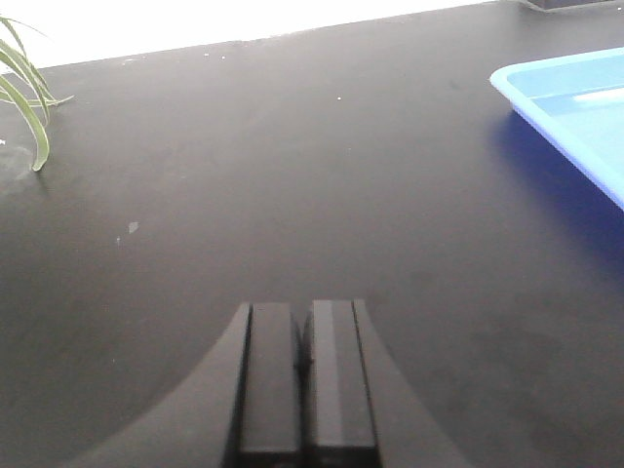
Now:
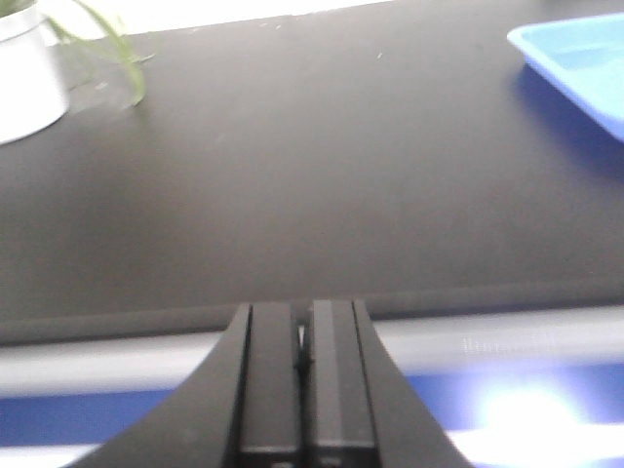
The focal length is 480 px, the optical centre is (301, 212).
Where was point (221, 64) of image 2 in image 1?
[151, 110]
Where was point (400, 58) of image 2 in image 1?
[362, 102]
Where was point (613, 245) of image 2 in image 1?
out of view
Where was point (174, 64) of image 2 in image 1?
[94, 110]
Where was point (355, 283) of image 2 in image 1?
out of view
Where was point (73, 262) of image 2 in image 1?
out of view
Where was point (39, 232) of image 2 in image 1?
out of view
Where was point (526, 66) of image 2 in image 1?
[512, 114]
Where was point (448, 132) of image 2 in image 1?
[428, 216]
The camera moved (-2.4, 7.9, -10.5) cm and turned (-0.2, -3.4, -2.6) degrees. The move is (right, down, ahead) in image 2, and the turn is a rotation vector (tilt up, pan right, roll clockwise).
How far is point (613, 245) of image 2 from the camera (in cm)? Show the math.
Same point in image 1: out of view, so can't triangulate
Estimated depth ≈ 29.8 cm
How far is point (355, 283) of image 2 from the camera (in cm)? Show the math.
Same point in image 1: out of view, so can't triangulate
Estimated depth ≈ 30.0 cm
